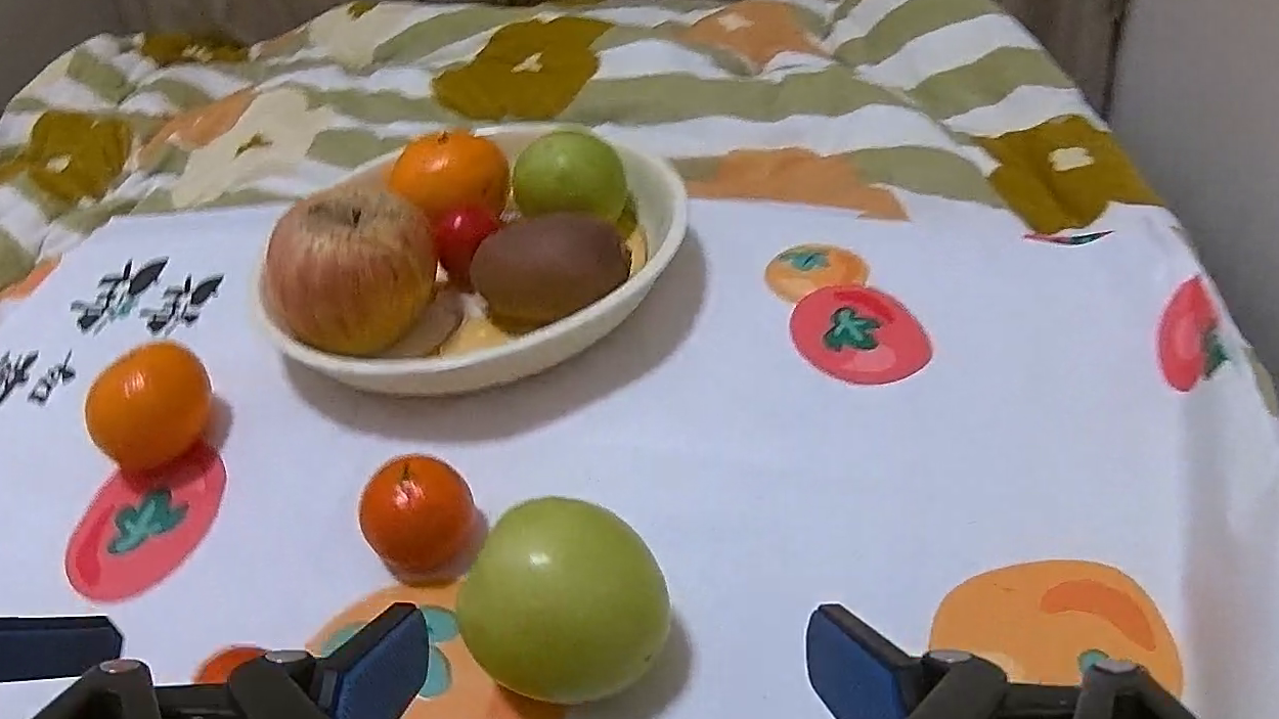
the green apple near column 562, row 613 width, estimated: 53mm
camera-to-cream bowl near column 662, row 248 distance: 294mm
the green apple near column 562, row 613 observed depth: 180mm
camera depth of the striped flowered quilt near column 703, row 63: 831mm
